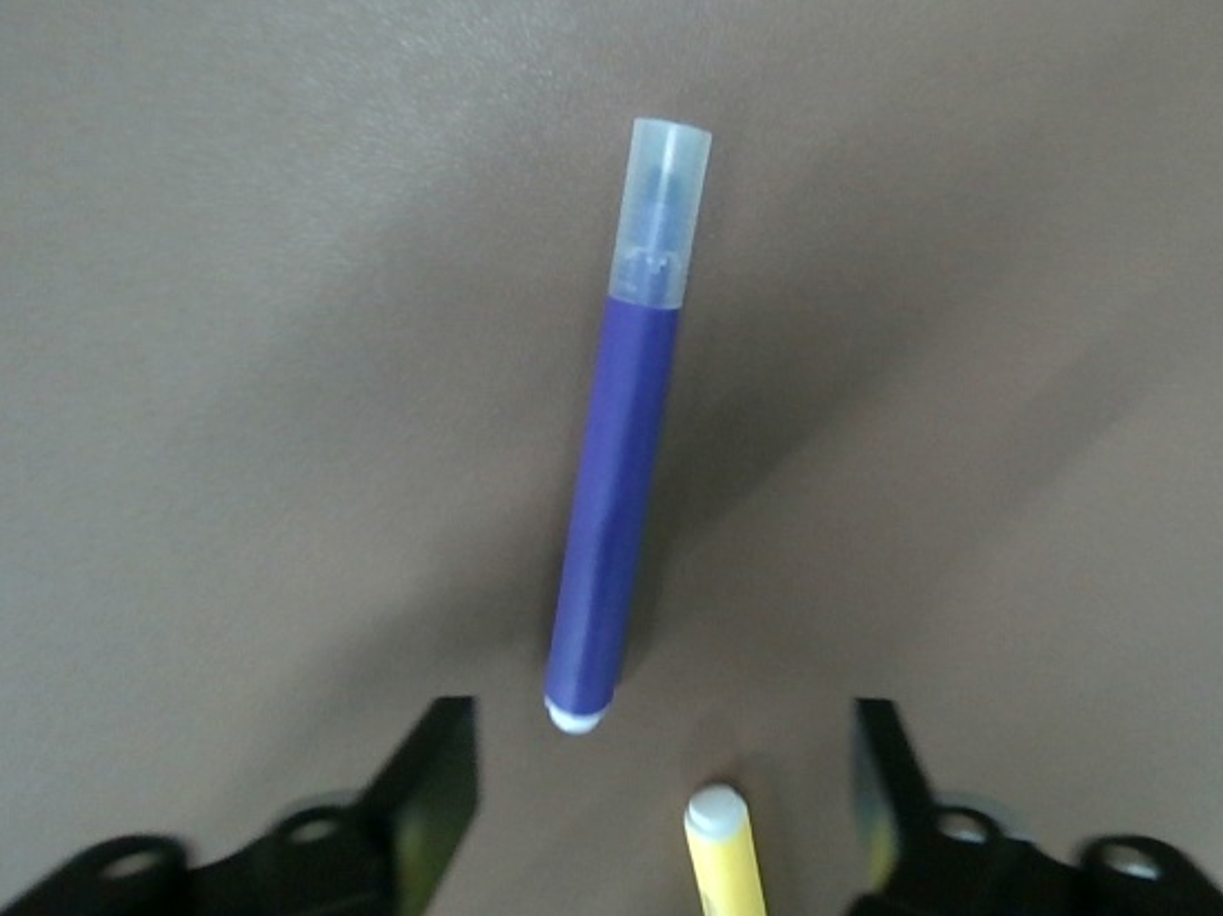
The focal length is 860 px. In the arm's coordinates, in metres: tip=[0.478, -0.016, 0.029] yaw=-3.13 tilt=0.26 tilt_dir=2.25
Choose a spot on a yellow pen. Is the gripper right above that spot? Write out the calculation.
Yellow pen: pixel (728, 868)
Where the gripper would land: (647, 632)
Error right in the picture ~ 0.016 m
Error up in the picture ~ -0.061 m
Picture right, in the arm's axes = (cos(yaw), sin(yaw)) = (cos(-3.13), sin(-3.13)) = (-1.000, -0.012)
Picture up, in the arm's axes = (-sin(yaw), cos(yaw)) = (0.012, -1.000)
Move = error right * picture right + error up * picture up = 0.016 * (-1.000, -0.012) + (-0.061) * (0.012, -1.000) = (-0.017, 0.061) m
Target = tip + move = (0.478, -0.016) + (-0.017, 0.061) = (0.461, 0.045) m
Distance to move = sqrt((-0.017)**2 + 0.061**2) = 0.063 m
Lined up (within 0.02 m)? 0.063 >= 0.02, so no
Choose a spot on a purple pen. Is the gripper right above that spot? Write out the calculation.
Purple pen: pixel (623, 468)
Where the gripper would land: (647, 632)
Error right in the picture ~ -0.003 m
Error up in the picture ~ 0.045 m
Picture right, in the arm's axes = (cos(yaw), sin(yaw)) = (cos(-3.13), sin(-3.13)) = (-1.000, -0.012)
Picture up, in the arm's axes = (-sin(yaw), cos(yaw)) = (0.012, -1.000)
Move = error right * picture right + error up * picture up = -0.003 * (-1.000, -0.012) + 0.045 * (0.012, -1.000) = (0.004, -0.045) m
Target = tip + move = (0.478, -0.016) + (0.004, -0.045) = (0.482, -0.061) m
Distance to move = sqrt(0.004**2 + (-0.045)**2) = 0.045 m
Lined up (within 0.02 m)? 0.045 >= 0.02, so no
